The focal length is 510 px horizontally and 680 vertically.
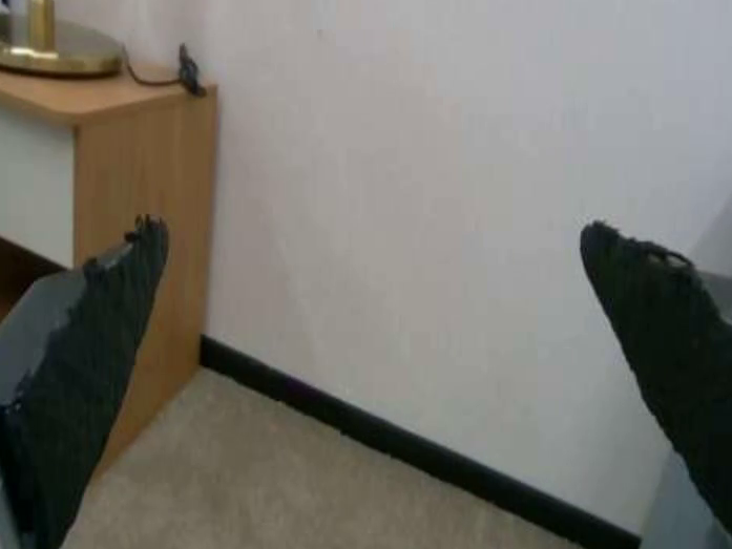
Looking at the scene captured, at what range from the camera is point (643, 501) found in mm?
868

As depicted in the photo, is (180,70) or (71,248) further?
(180,70)

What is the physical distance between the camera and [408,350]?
922mm

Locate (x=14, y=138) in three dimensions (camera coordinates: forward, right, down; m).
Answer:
(0.621, -0.451, -0.131)

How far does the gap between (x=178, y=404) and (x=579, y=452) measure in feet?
2.315

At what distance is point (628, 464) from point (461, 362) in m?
0.287

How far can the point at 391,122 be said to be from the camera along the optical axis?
32.84 inches

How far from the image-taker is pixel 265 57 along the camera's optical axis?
0.867 m

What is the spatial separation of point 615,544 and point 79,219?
914 mm

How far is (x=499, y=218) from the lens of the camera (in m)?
0.824

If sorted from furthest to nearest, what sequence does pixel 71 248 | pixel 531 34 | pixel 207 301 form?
pixel 207 301
pixel 531 34
pixel 71 248

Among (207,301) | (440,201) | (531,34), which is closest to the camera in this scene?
(531,34)

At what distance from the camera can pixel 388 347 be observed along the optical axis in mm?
932

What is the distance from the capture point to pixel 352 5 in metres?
0.807

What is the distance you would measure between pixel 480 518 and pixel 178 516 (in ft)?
1.650

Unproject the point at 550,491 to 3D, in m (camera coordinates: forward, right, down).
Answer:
(0.911, 0.316, 0.279)

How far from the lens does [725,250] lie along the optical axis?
0.747 meters

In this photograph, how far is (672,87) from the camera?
0.715m

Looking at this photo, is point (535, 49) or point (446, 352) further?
point (446, 352)

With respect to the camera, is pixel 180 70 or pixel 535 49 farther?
pixel 180 70

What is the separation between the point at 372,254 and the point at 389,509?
1.063 feet

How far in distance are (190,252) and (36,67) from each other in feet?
1.092

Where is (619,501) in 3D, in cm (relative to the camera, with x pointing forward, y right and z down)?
(88.1, 41.7, 28.0)
